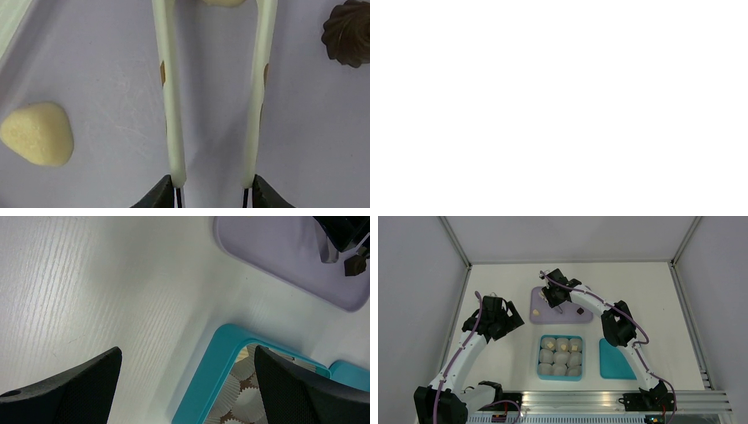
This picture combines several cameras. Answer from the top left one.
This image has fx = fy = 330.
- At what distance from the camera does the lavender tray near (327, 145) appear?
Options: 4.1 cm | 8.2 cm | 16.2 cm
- 16.2 cm
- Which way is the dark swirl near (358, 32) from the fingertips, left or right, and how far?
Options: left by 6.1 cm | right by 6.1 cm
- right by 6.1 cm
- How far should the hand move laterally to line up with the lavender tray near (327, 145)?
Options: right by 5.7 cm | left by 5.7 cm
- right by 5.7 cm
